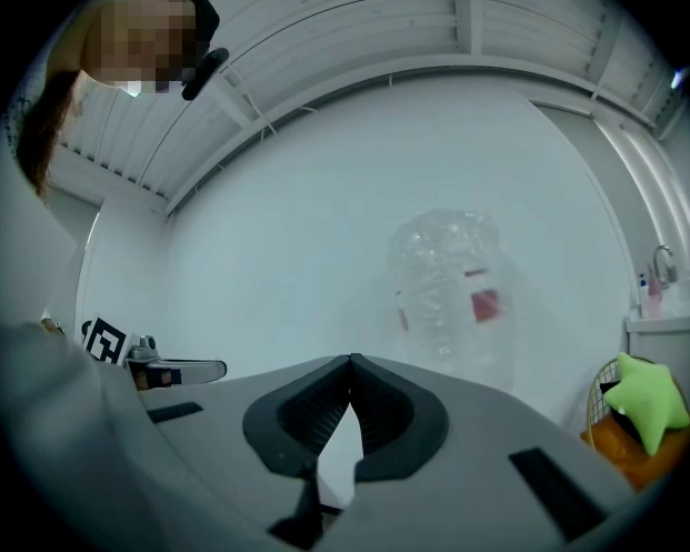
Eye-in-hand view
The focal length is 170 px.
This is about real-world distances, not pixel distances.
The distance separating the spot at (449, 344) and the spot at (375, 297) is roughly 34 cm.
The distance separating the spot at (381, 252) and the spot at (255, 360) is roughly 79 cm.
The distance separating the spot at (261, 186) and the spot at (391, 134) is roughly 88 cm.
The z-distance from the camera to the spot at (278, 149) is 105 cm.
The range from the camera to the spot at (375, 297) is 60 cm.
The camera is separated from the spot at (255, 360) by 74 cm.
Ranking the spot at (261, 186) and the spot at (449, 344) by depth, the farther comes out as the spot at (261, 186).
